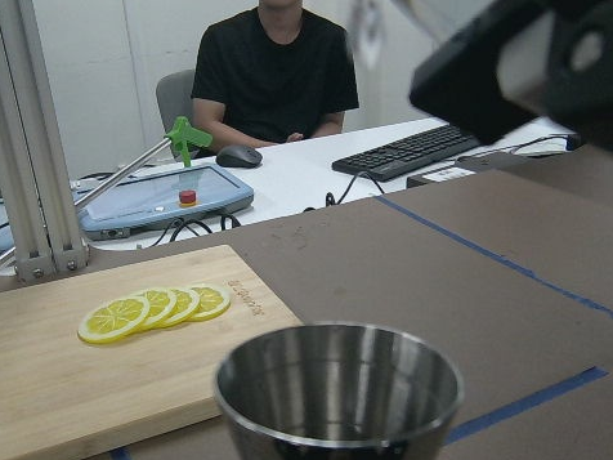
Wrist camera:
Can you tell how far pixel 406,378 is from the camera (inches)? Around 6.9 in.
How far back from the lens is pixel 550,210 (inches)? Around 28.5 in.
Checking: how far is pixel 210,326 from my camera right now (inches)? Around 18.5 in.
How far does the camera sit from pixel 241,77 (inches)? Around 69.5 in.
